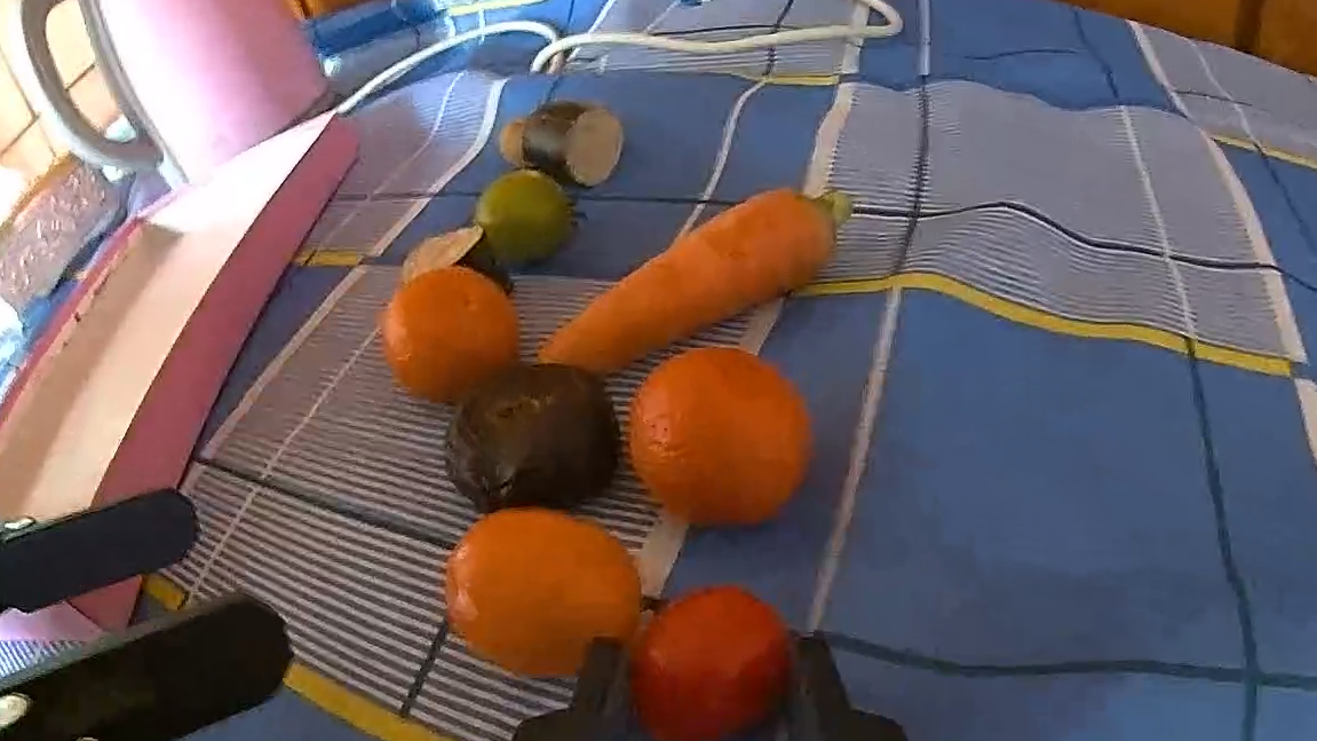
Prompt: Cropping steadily from the right border, which object starts losing pixels first: the pink kettle or the small red tomato near (712, 664)?
A. the small red tomato
B. the pink kettle
Response: A

Prompt: Going from the bottom of the image toward the top, which do you get to later: the small red tomato near (712, 664) or the dark round fruit near (531, 435)?
A. the small red tomato
B. the dark round fruit
Response: B

Prompt: With the gripper at the image centre, which of its sides is more likely to bump the pink kettle, right or left?
A. right
B. left
Response: B

Prompt: If the screen darkens row by row starting at the top, which of the dark round fruit near (531, 435) or the carrot goes dark first?
A. the carrot
B. the dark round fruit
Response: A

